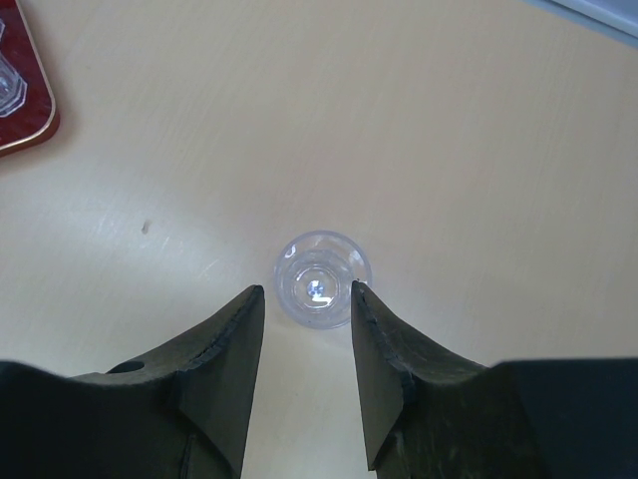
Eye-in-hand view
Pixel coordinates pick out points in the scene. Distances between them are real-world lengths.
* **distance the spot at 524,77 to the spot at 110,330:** 43.7 cm
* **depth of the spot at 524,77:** 38.3 cm
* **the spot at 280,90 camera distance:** 35.7 cm
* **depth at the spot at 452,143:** 36.0 cm
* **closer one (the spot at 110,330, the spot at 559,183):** the spot at 110,330
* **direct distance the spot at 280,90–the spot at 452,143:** 16.4 cm
